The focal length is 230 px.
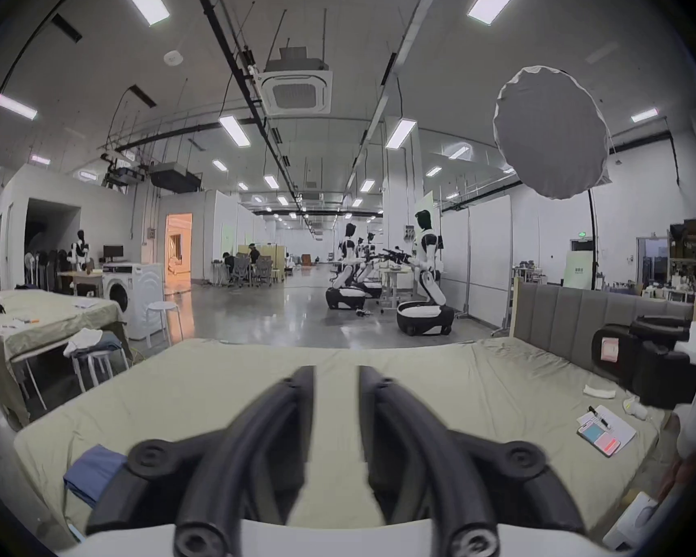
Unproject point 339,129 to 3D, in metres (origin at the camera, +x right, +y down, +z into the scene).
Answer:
(-0.242, -4.890, 6.524)

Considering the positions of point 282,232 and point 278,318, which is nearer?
point 278,318

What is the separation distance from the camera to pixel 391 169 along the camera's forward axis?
6266 millimetres

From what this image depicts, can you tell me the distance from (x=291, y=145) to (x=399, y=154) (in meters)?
3.941

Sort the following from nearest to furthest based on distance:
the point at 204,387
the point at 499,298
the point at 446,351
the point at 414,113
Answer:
1. the point at 204,387
2. the point at 446,351
3. the point at 499,298
4. the point at 414,113

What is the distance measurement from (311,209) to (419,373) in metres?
8.475

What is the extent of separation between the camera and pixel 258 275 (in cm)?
683.9

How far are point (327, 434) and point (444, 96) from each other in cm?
694.7

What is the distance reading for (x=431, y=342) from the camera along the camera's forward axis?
2.538m

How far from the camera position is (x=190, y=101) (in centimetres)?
392.5

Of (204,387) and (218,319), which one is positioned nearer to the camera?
(204,387)

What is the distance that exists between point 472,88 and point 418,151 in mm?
2610

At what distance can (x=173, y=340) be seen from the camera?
2.090 m

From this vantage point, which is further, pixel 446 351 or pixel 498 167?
pixel 498 167

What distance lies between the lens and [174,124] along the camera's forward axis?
457.4 cm

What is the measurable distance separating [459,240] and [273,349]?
371.8 cm

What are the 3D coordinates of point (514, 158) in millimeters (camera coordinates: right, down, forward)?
(1154, -801, 1170)

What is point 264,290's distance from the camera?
20.437ft

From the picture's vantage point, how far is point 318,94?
260.1 centimetres

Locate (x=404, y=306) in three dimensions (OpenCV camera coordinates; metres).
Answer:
(0.749, 0.379, 3.015)

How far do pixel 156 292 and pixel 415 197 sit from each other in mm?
6484

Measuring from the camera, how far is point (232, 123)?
3267 millimetres

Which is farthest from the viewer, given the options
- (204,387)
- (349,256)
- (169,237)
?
(169,237)
